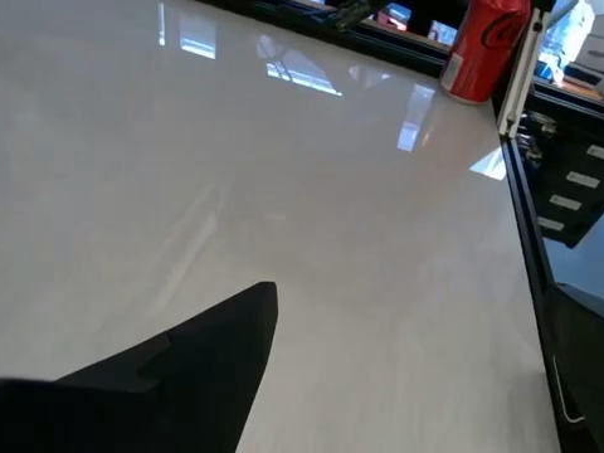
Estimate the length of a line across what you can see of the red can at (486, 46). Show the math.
Actual span ~ 6.5 cm
Opposite edges: (458, 35), (510, 57)
Apparent span = sqrt((510 - 458)**2 + (57 - 35)**2) = 56 px
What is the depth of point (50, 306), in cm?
18.4
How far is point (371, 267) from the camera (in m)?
0.254
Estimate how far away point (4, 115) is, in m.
0.268
